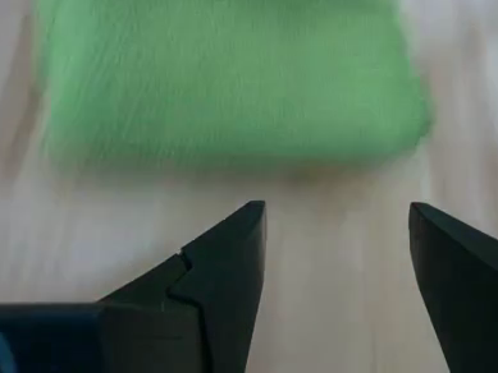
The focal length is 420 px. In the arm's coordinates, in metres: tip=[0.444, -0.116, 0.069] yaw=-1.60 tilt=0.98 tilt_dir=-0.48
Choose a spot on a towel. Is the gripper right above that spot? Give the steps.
Towel: at (220, 53)
Where the gripper would land: (248, 258)
Gap right in the picture ≈ -0.021 m
Gap up in the picture ≈ 0.080 m
Picture right, in the arm's axes = (cos(yaw), sin(yaw)) = (cos(-1.60), sin(-1.60)) = (-0.029, -1.000)
Picture up, in the arm's axes = (-sin(yaw), cos(yaw)) = (1.000, -0.029)
Move = gap right · picture right + gap up · picture up = -0.021 · (-0.029, -1.000) + 0.080 · (1.000, -0.029) = (0.081, 0.019) m
Goal = tip + move = (0.444, -0.116) + (0.081, 0.019) = (0.525, -0.097) m
Length of the move = √(0.081² + 0.019²) = 0.083 m
Lined up (within 0.02 m)? 0.083 ≥ 0.02, so no
